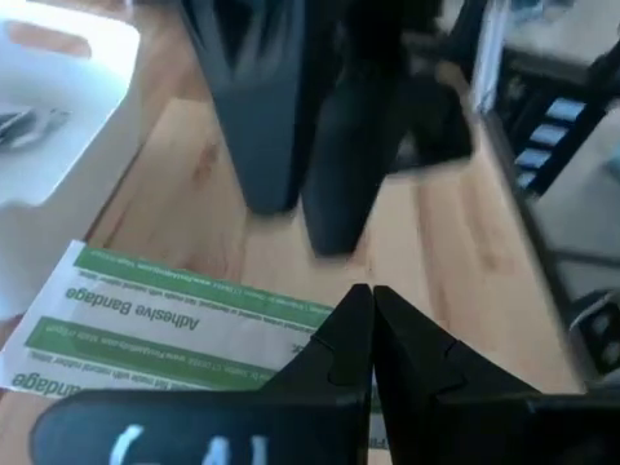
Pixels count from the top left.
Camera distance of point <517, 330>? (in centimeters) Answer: approx. 26.9 cm
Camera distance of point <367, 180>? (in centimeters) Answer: approx. 12.8 cm
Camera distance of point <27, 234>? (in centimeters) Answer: approx. 19.9 cm
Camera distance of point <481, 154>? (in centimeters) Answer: approx. 41.4 cm
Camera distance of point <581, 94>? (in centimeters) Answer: approx. 55.2 cm
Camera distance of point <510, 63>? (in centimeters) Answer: approx. 52.8 cm
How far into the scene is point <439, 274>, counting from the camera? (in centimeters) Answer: approx. 29.4 cm
